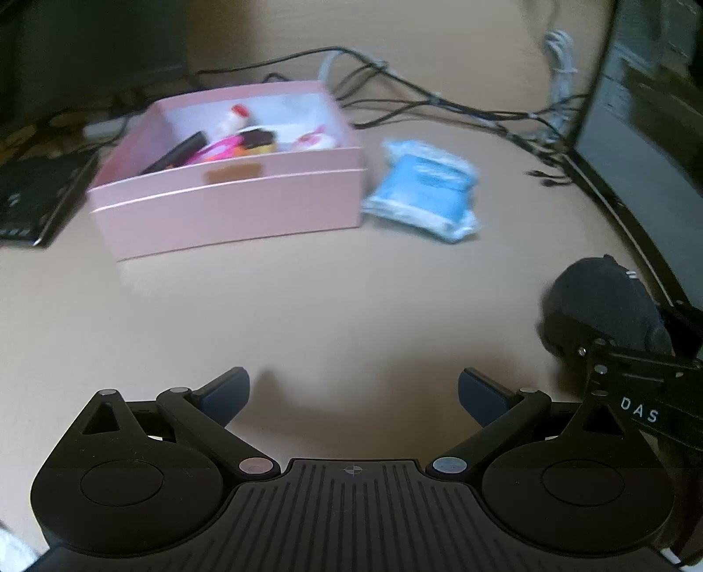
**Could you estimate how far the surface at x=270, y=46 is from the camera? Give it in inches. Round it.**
14 inches

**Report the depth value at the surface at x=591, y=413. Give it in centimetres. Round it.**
7 centimetres

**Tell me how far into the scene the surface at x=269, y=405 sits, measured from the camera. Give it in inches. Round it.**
6 inches

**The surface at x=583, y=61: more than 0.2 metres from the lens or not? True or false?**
true

